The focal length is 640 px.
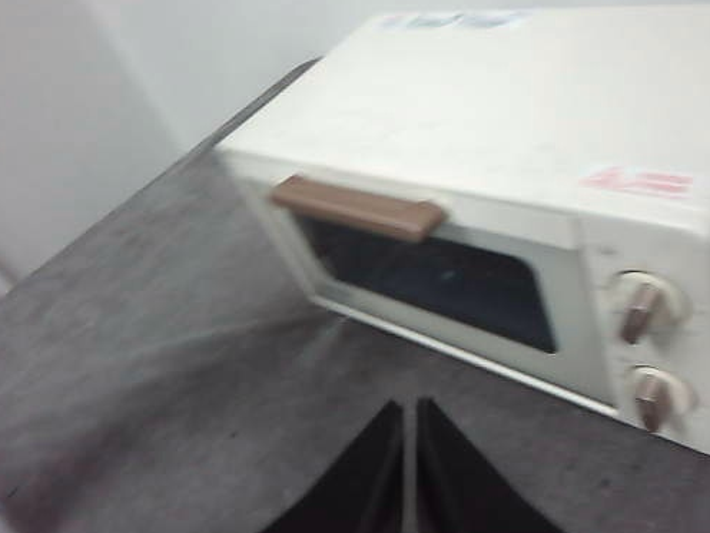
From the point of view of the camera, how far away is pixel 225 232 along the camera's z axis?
0.811 meters

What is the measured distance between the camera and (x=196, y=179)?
951 mm

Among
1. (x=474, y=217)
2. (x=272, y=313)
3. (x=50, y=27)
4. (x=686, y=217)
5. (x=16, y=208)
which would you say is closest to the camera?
(x=686, y=217)

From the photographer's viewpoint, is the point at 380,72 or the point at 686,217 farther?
the point at 380,72

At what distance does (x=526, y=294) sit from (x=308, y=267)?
23.8cm

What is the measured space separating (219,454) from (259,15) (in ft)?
2.390

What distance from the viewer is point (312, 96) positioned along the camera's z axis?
0.506m

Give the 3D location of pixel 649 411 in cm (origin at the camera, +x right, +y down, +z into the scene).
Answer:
(16.3, 8.1, 34.7)

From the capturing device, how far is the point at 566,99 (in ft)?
1.216

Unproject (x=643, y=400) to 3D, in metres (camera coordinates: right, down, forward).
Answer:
(0.158, 0.074, 0.344)

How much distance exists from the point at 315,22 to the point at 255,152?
1.885ft

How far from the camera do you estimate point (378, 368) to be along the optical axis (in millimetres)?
552

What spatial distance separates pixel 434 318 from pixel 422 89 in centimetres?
17.0

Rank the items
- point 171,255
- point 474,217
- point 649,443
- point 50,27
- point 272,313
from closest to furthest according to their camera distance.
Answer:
point 474,217, point 649,443, point 272,313, point 171,255, point 50,27

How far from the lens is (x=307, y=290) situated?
1.984 feet

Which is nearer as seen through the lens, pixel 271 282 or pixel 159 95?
pixel 271 282

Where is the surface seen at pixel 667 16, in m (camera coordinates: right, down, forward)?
(0.198, -0.159, 0.397)

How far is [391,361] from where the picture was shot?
55.3cm

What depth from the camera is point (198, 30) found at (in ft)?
3.671

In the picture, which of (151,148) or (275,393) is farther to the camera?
(151,148)

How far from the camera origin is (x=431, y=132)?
40.1cm

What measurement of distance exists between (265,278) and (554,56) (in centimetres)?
40.2

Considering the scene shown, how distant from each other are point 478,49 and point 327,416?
310 millimetres
